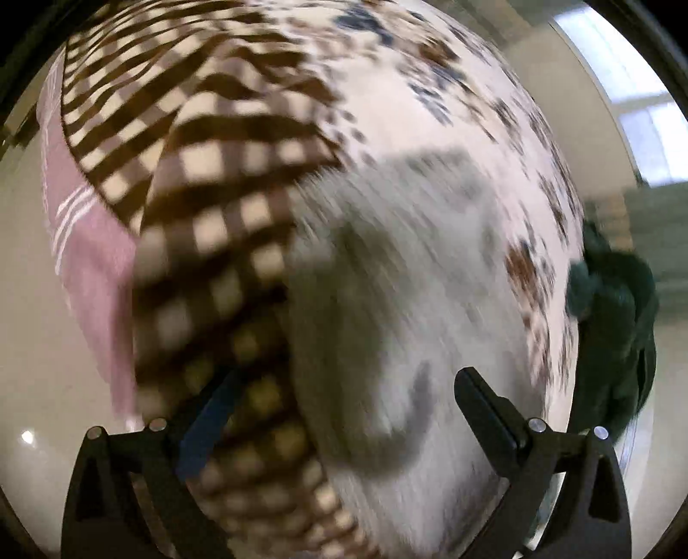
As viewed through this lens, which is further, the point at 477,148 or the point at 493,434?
the point at 477,148

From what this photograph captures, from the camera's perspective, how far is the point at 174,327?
9.8 centimetres

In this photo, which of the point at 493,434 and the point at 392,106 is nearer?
the point at 493,434

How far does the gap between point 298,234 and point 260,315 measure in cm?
4.6

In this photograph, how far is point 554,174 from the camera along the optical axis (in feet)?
2.12

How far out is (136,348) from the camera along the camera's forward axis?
8.7 cm

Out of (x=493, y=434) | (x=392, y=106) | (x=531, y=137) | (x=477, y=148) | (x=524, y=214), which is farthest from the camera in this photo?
(x=531, y=137)

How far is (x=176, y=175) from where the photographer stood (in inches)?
3.83

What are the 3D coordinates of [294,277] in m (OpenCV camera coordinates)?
(-0.026, -0.006, 0.131)

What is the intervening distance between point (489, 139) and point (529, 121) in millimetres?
635

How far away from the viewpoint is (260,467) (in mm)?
111

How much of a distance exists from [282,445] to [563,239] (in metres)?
0.81

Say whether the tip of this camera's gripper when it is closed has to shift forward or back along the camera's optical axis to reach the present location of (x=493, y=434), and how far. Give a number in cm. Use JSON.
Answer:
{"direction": "back", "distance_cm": 6.1}

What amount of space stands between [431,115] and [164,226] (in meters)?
0.26

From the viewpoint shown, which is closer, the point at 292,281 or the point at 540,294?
the point at 292,281

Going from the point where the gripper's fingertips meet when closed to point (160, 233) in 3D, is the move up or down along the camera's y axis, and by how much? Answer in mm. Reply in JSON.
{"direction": "up", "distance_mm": 60}

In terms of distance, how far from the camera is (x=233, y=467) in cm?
10.3

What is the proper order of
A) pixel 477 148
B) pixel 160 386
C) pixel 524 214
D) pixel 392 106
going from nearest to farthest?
pixel 160 386 < pixel 392 106 < pixel 477 148 < pixel 524 214

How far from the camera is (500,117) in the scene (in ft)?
1.22

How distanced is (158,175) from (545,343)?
0.56 metres

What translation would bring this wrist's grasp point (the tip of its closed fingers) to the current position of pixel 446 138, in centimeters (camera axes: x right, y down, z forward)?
(10.1, -18.8, 9.2)

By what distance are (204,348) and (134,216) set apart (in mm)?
71

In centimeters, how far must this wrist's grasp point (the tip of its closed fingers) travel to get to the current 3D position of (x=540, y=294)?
40.0

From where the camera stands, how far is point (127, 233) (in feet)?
0.29

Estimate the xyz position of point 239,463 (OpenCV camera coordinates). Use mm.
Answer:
(-55, 89, 106)

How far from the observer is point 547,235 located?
0.43 m

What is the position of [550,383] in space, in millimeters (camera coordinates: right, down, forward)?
(428, 197, 404)
